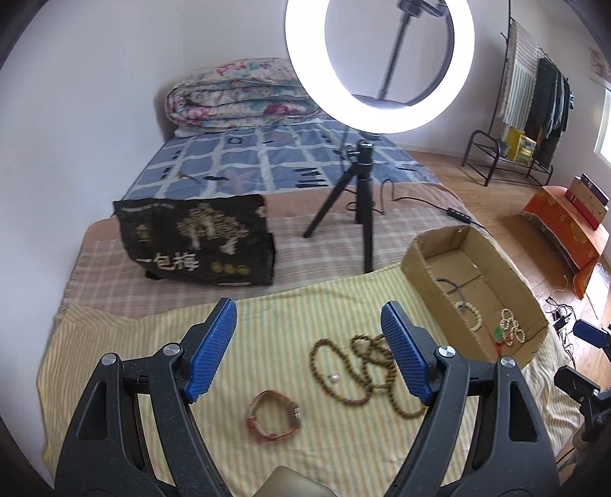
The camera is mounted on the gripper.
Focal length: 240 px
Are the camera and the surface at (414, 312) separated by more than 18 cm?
Yes
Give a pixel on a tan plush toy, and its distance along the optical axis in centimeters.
I don't see the tan plush toy anywhere in the frame.
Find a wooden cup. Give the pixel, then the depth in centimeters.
I can't answer that: there isn't a wooden cup in the photo.
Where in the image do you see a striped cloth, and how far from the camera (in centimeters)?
(267, 336), 28.1 cm
